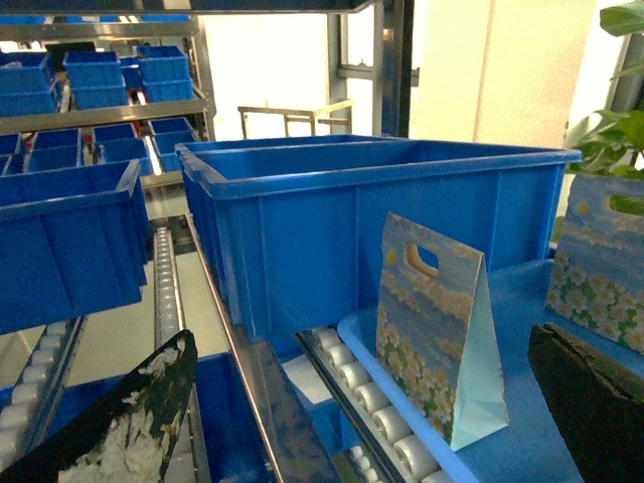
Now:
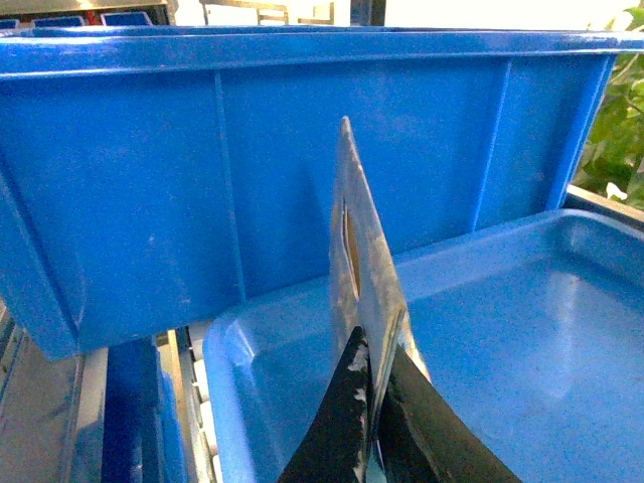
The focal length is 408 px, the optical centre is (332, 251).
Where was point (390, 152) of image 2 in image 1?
[436, 223]
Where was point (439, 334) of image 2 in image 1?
hidden
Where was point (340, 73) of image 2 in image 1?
[411, 183]
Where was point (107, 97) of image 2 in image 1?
[306, 198]
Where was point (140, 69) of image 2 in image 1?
[325, 186]
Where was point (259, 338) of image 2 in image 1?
[364, 333]
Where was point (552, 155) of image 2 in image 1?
[534, 224]
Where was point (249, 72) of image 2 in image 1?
[369, 185]
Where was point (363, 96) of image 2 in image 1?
[422, 194]
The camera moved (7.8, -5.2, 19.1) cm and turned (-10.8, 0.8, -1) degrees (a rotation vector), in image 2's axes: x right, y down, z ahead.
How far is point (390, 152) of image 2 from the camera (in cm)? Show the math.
In image 1: (436, 223)
Lens distortion: small
Corrected for the turn = (436, 223) rotated by (10.8, -0.8, 1) degrees = (434, 146)
Shift in x = 434 − 390 = 44 px
Pixels from centre = 434 − 332 = 102 px
Depth = (focal length × move right − pixels from centre × move ahead) ÷ shift = (408 × 7.8 − 102 × 19.1) ÷ 44 = (3182.4 − 1948.2) ÷ 44 = 1234.2 ÷ 44 = 28.1 cm
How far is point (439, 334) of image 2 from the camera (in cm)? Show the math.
In image 1: hidden, so can't triangulate
Estimated depth ≈ 28.9 cm
